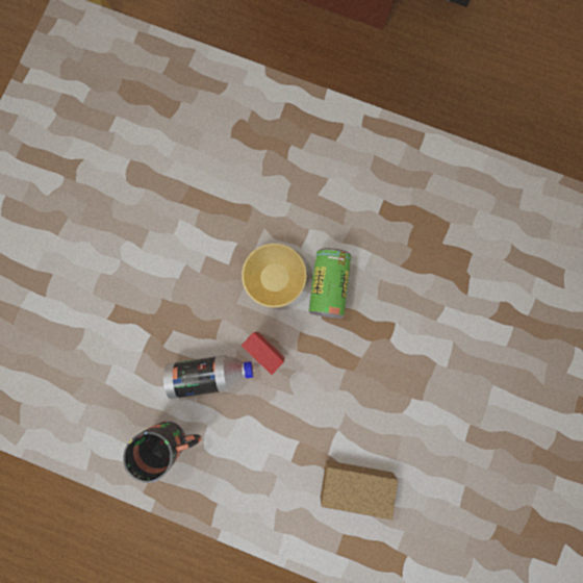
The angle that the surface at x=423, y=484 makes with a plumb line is 90°.
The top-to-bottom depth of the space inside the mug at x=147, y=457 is 9.2 centimetres.
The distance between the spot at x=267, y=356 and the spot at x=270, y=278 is 17.0 centimetres.
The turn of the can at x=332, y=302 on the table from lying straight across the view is 82°.
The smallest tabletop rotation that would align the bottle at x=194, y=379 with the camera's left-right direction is 8°.
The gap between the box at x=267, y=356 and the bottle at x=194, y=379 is 1.5 centimetres.
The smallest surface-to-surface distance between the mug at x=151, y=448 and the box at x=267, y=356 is 16.7 centimetres.
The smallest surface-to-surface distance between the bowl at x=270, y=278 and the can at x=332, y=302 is 1.3 centimetres.
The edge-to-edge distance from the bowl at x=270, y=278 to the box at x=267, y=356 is 4.9 centimetres.
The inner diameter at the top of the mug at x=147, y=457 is 7.4 centimetres.
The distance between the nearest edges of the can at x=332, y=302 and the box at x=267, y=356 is 9.2 centimetres.
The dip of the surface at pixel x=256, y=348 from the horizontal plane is 0°.
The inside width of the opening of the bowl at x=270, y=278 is 11.4 centimetres.
